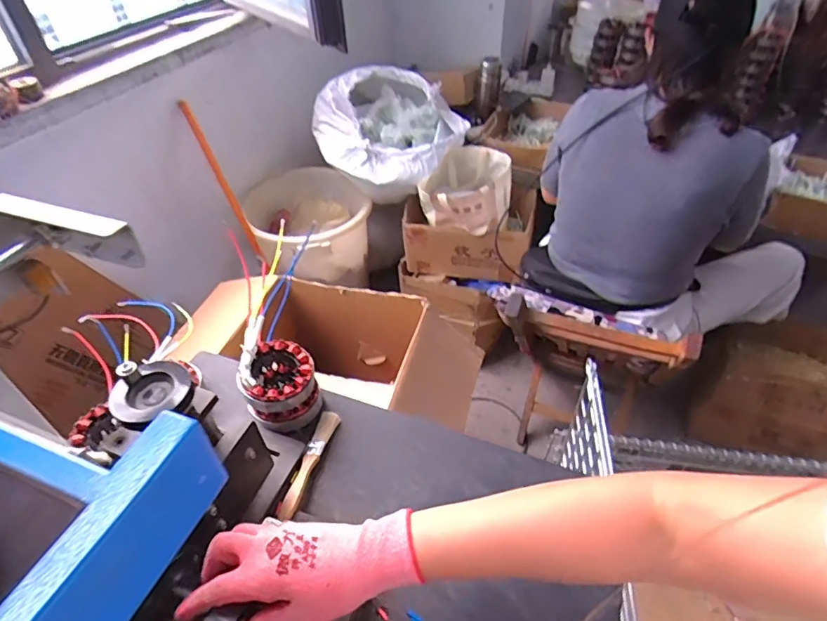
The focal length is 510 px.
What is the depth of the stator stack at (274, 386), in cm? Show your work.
Edge pixels: (279, 339), (279, 432)
Real size ≈ 11.4 cm
Apparent size = 432 - 339 = 93 px
Depth = focal length · real size / apparent size = 510 · 11.4 / 93 = 62.5 cm
